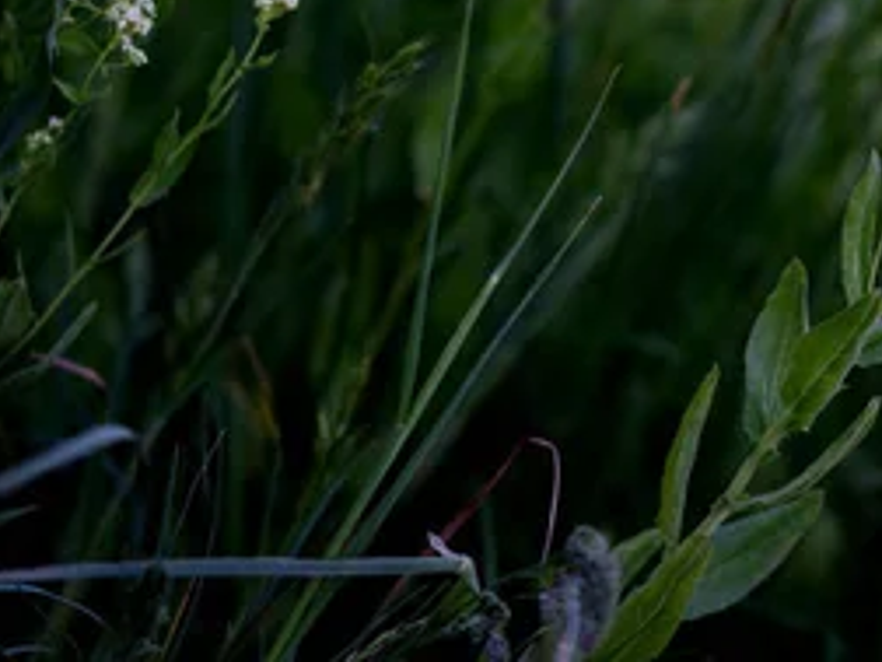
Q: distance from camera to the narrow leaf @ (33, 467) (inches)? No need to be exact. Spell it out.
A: sixteen inches
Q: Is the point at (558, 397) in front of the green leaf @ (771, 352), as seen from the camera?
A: no
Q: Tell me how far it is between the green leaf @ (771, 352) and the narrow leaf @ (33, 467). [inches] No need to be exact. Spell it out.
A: five inches
